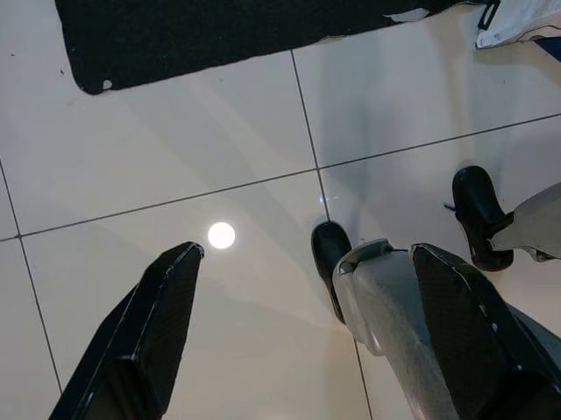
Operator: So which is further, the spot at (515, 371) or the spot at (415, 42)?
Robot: spot at (415, 42)
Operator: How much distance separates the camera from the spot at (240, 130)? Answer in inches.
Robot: 24.8
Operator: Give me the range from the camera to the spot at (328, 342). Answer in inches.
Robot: 25.2
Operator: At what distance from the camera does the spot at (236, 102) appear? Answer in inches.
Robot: 24.7
